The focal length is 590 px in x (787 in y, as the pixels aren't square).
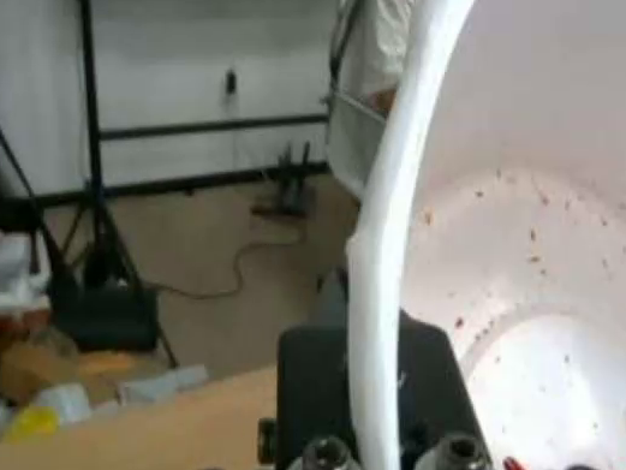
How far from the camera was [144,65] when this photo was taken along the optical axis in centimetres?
263.1

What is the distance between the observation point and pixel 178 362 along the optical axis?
1991mm

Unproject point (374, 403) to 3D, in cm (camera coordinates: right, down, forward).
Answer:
(1.1, 2.3, 10.5)

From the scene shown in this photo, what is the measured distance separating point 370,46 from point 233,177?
1.324 m

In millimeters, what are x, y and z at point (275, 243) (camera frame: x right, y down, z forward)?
(-175, 33, 2738)

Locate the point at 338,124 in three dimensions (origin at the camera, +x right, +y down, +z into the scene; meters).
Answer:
(0.084, -0.275, 2.001)

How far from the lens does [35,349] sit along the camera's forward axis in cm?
163.4

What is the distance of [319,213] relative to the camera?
302.4 centimetres

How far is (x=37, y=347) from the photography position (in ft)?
5.421

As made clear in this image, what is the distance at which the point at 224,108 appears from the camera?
2874 millimetres

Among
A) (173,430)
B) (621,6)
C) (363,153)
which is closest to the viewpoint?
(621,6)

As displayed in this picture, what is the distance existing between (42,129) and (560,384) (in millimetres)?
2664

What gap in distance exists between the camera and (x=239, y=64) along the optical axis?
2841 mm

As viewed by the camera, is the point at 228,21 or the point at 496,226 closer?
the point at 496,226

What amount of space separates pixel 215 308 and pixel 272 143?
0.947 metres

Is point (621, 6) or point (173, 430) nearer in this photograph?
point (621, 6)

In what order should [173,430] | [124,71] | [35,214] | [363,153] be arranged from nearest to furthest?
[173,430] < [363,153] < [35,214] < [124,71]

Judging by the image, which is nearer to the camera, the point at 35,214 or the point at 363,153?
the point at 363,153

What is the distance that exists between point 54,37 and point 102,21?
0.659ft

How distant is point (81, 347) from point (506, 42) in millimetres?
1870

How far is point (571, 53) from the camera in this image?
0.202 metres

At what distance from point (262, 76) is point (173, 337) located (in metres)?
1.195

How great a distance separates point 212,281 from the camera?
242.4 centimetres
